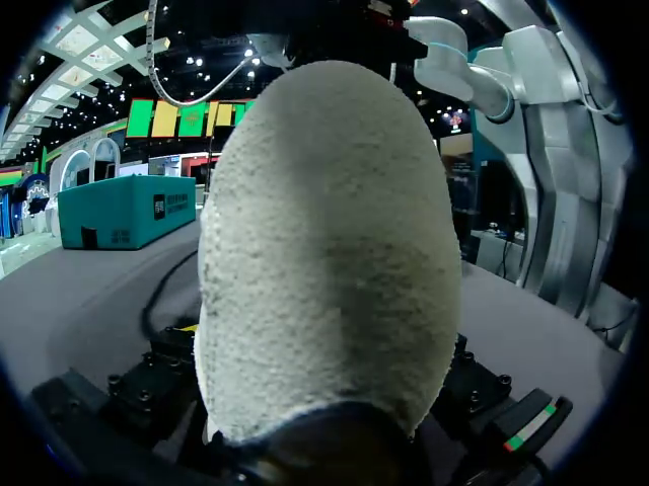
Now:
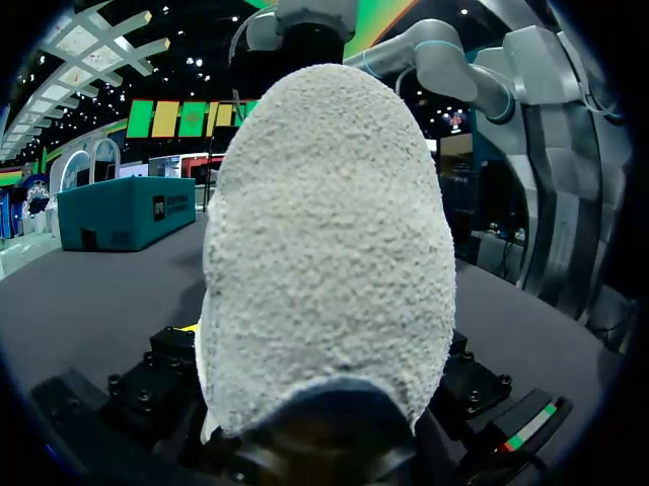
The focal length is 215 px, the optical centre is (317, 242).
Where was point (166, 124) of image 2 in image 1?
[166, 123]
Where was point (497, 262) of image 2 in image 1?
[497, 262]
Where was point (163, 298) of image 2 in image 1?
[164, 295]
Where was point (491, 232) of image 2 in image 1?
[490, 231]
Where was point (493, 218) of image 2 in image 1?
[492, 217]
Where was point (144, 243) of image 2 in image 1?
[144, 241]
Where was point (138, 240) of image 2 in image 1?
[138, 238]
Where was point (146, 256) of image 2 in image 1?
[146, 254]
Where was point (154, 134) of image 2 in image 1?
[154, 133]
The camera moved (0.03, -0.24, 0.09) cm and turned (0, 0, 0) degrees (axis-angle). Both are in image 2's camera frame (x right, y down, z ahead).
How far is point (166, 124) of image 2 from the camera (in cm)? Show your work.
Same point in image 1: (166, 123)
Lens distortion: too large to triangulate
Estimated depth ≈ 377.2 cm
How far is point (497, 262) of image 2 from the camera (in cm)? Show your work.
Same point in image 1: (497, 262)
Lens distortion: too large to triangulate
Estimated depth ≈ 80.7 cm
